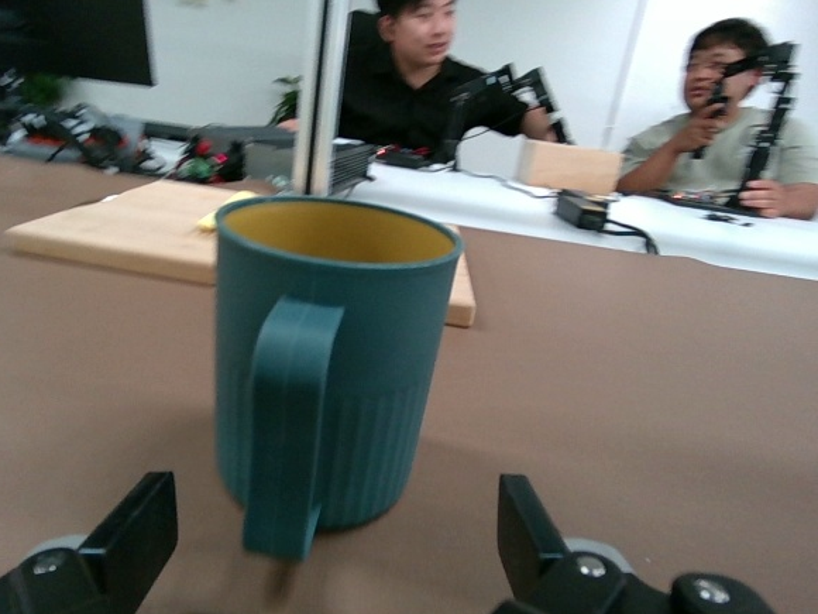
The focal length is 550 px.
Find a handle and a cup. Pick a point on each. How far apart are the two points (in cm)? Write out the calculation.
Handle: pixel (292, 352), depth: about 13.2 cm
Cup: pixel (333, 288), depth: about 14.5 cm
Offset in the image plane: about 1.8 cm
Depth offset = 14.5 - 13.2 = 1.3 cm
Distance = sqrt(offset in the image plane^2 + depth offset^2) = sqrt(1.8^2 + 1.3^2) = 2.2 cm
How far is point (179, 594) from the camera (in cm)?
15.4
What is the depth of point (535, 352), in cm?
34.8
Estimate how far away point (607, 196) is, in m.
1.22
